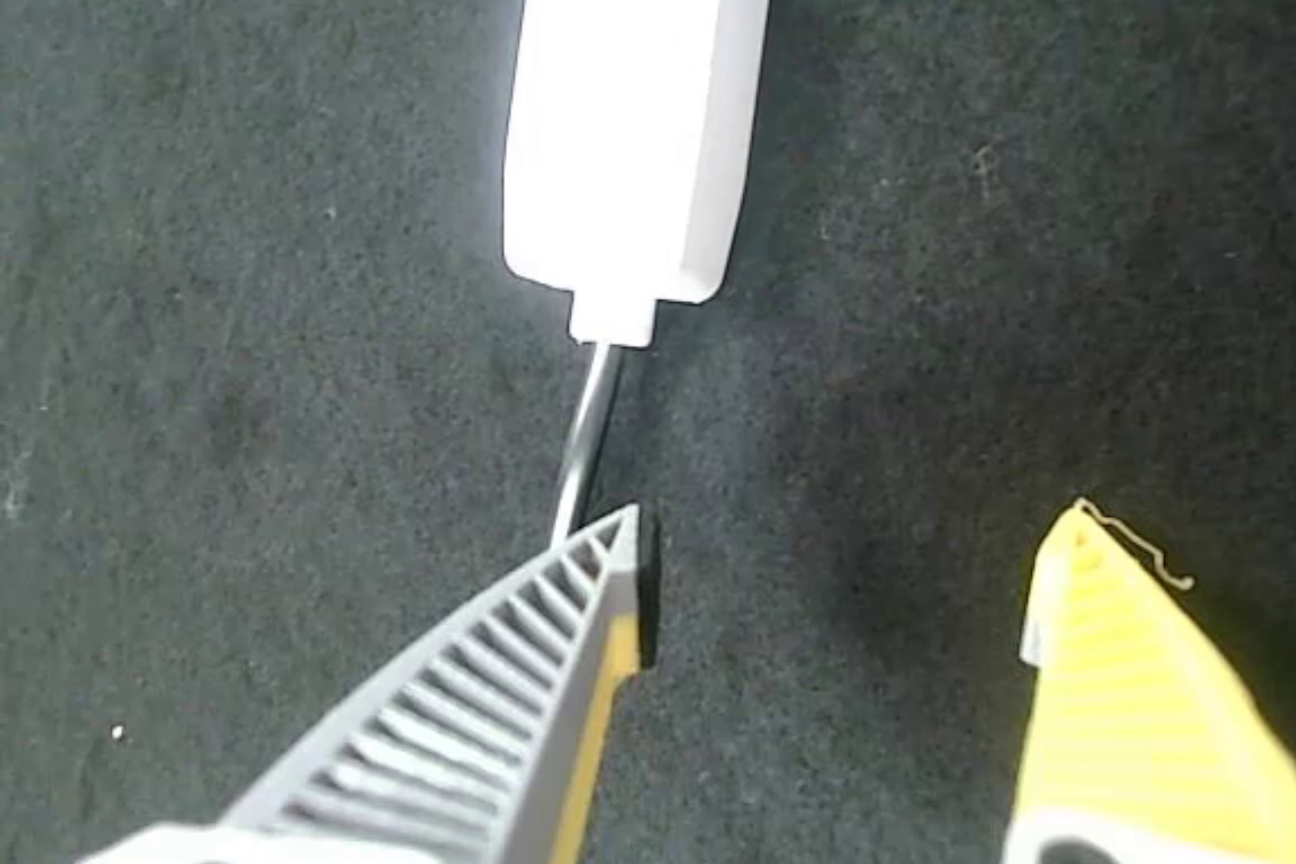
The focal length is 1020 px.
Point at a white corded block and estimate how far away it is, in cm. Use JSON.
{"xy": [642, 30], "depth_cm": 13.6}
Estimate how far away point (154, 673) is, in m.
0.19
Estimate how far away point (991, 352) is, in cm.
13.5
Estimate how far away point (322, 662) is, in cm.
17.3
